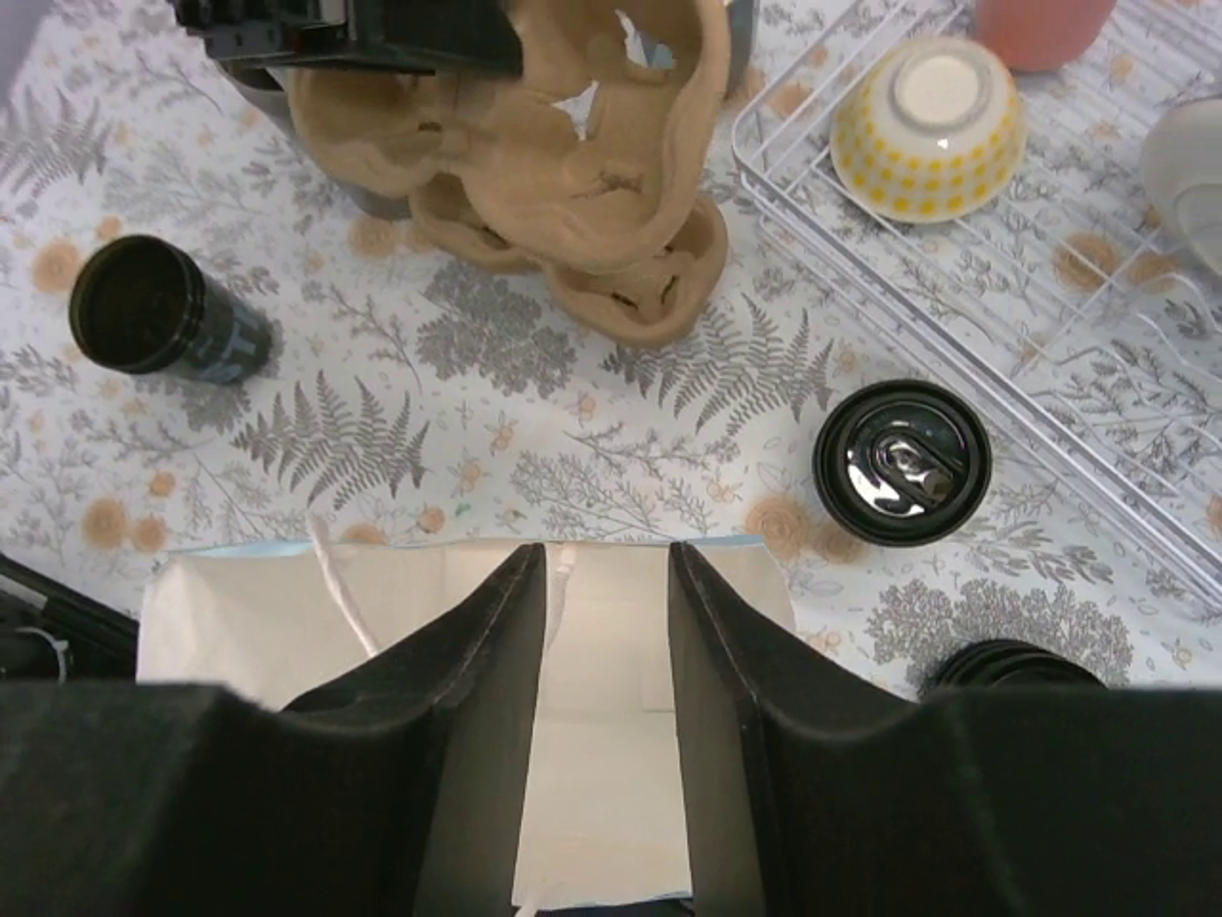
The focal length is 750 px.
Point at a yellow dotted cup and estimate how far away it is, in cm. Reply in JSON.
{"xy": [930, 132], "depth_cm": 44.0}
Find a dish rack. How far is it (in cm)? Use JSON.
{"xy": [1051, 304], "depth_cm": 48.4}
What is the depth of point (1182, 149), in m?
0.367
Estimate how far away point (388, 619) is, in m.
0.243
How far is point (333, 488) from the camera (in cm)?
54.7
